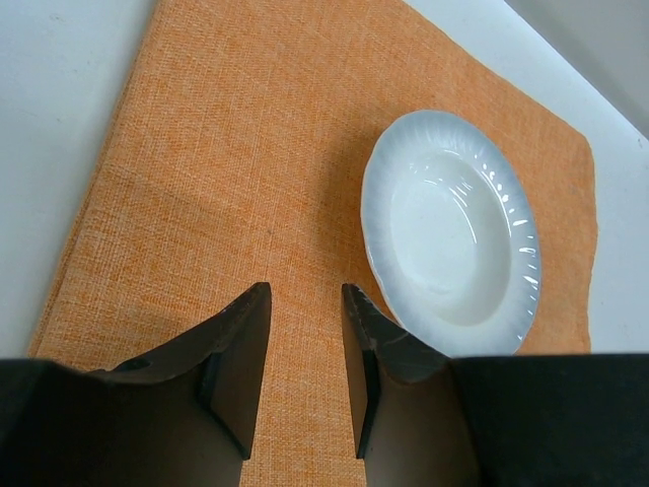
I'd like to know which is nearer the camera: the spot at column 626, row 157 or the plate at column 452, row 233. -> I'd say the plate at column 452, row 233.
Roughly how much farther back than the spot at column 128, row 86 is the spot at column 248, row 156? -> My estimate is 3.6 centimeters.
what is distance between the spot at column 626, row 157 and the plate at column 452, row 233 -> 46.5 centimeters
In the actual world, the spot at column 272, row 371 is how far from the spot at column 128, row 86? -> I get 16.3 centimeters.
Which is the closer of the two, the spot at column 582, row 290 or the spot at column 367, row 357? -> The spot at column 367, row 357 is closer to the camera.
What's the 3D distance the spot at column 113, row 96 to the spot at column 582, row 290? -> About 42.6 centimeters apart.
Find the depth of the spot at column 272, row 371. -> Its depth is about 21.5 centimeters.
